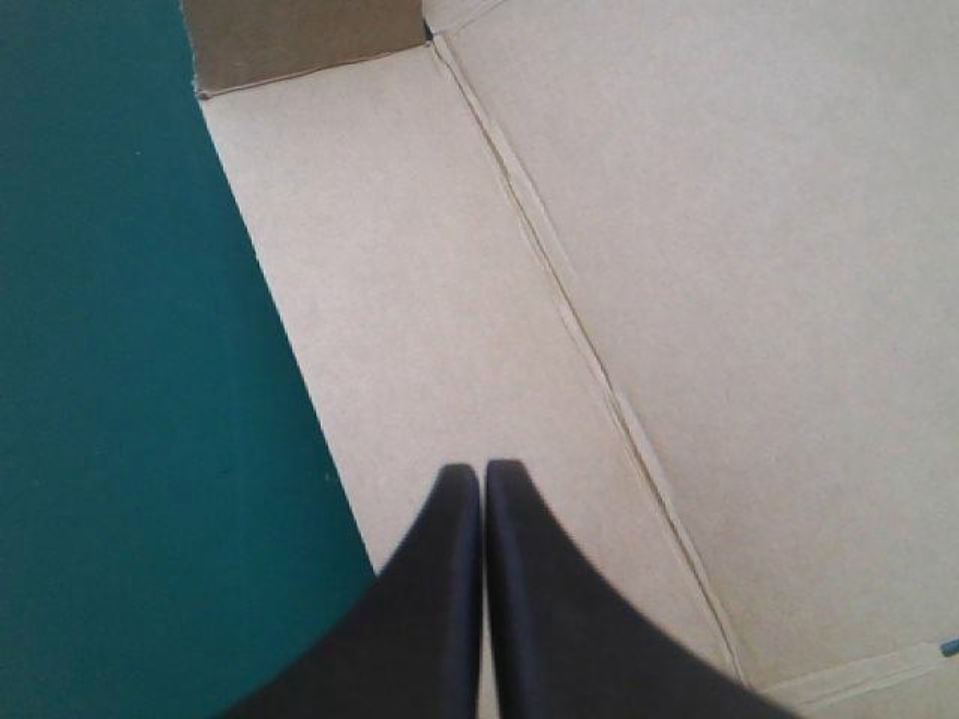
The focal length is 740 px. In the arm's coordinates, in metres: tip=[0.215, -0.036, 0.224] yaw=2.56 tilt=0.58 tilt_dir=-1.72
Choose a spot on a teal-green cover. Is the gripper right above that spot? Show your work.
Teal-green cover: pixel (182, 550)
Going straight down, the gripper lands at: (592, 473)
Error right in the picture ≈ -0.176 m
Error up in the picture ≈ -0.029 m
Picture right, in the arm's axes = (cos(yaw), sin(yaw)) = (cos(2.56), sin(2.56)) = (-0.836, 0.549)
Picture up, in the arm's axes = (-sin(yaw), cos(yaw)) = (-0.549, -0.836)
Move = error right × picture right + error up × picture up = -0.176 × (-0.836, 0.549) + (-0.029) × (-0.549, -0.836) = (0.163, -0.072) m
Goal = tip + move = (0.215, -0.036) + (0.163, -0.072) = (0.378, -0.108) m
Distance to move = √(0.163² + (-0.072)²) = 0.178 m
Lined up (within 0.02 m)? 0.178 ≥ 0.02, so no
